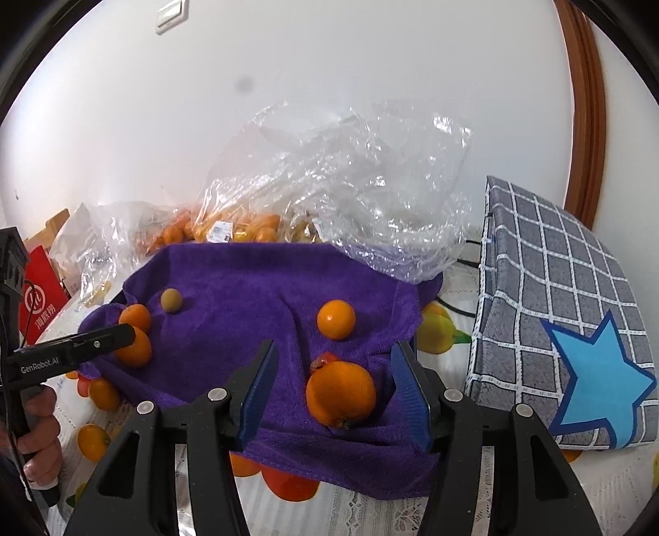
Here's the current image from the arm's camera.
Find any towel and give the pixel.
247,297
Tell me how wide the smaller orange at 336,320 is. I need it in cm. Round it.
3
